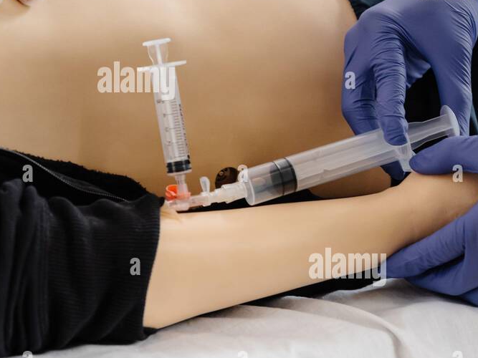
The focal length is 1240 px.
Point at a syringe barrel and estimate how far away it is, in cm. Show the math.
Location: (337, 160)
Edges: (245, 190), (456, 122)
Size in the image = sqrt((456 - 245)**2 + (190 - 122)**2) = 222 px
Physical size ~ 14.3 cm
Depth = focal length * physical size / size in the image = 1240 * 14.3 / 222 = 79.9 cm
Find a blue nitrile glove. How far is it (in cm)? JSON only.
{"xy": [418, 44], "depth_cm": 83.6}
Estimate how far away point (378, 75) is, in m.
0.821
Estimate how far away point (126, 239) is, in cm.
70.6
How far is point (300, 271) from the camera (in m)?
0.760
